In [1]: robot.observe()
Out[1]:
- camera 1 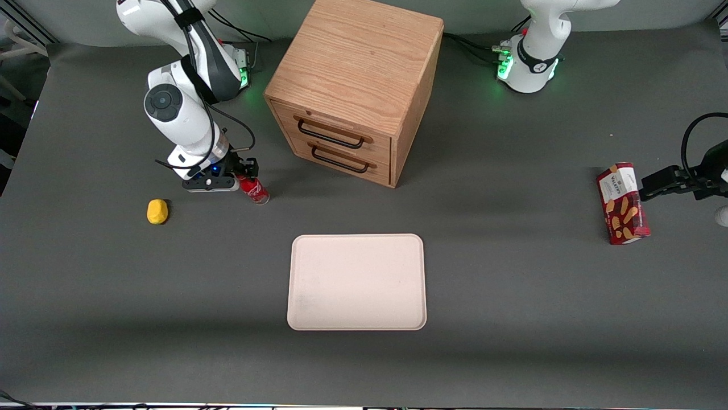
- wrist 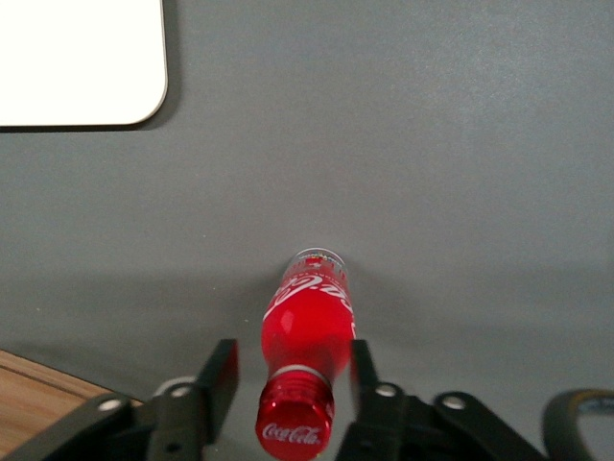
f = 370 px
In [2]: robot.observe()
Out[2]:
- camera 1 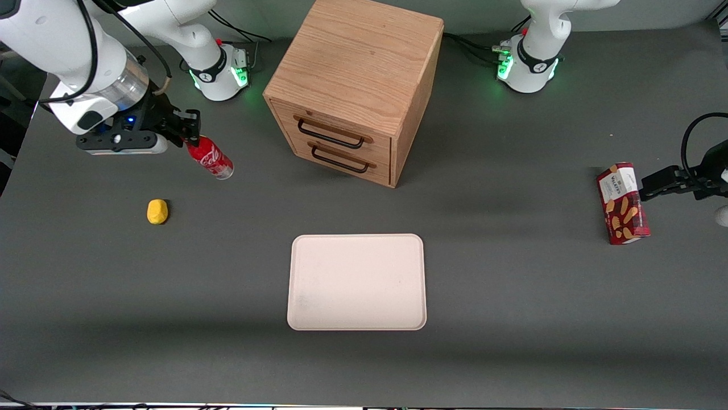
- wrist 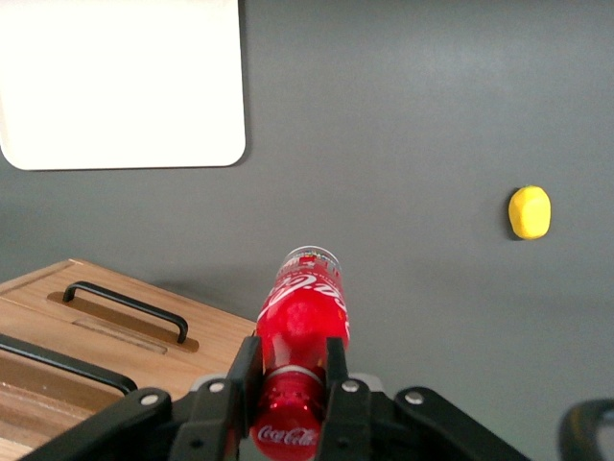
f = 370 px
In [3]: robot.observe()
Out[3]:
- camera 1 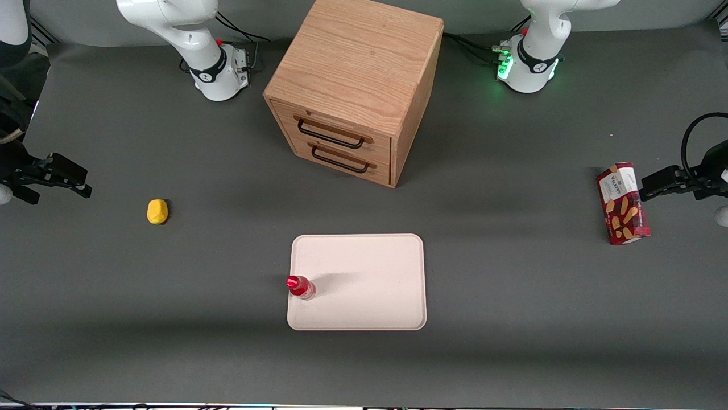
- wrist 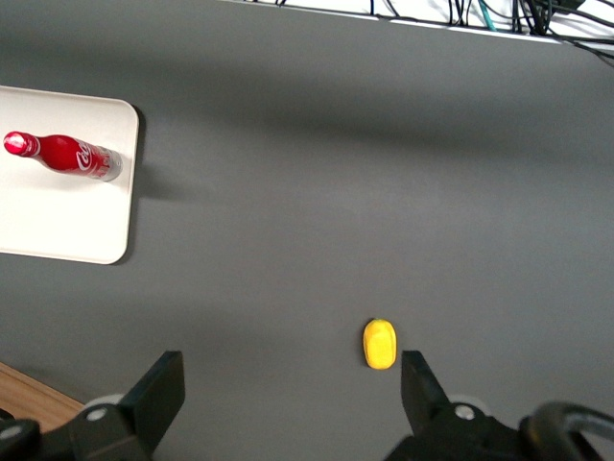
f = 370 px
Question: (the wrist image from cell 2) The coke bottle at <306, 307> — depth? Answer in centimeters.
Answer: 18.3

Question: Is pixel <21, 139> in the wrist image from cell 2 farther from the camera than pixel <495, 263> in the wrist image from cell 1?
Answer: Yes

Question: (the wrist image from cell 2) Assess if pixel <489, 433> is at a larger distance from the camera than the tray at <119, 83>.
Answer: No

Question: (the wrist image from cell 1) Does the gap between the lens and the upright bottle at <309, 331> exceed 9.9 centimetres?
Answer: Yes

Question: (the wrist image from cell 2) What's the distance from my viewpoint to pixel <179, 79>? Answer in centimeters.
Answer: 54.1

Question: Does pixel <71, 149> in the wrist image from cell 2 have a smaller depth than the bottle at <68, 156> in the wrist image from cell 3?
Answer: No

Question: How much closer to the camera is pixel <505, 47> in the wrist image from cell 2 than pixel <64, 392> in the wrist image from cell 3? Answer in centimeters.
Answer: 8.7

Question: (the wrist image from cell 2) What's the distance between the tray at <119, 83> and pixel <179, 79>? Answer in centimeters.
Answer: 9.1

